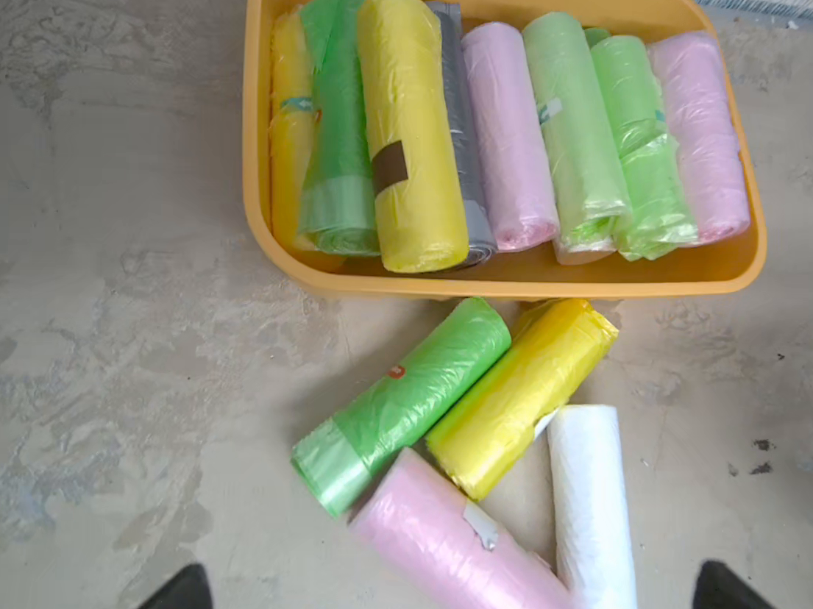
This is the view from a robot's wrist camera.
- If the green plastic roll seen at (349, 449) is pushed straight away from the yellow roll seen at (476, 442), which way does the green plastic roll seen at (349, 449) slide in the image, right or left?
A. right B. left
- B
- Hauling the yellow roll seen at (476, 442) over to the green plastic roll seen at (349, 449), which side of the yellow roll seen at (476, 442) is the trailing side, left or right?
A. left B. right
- B
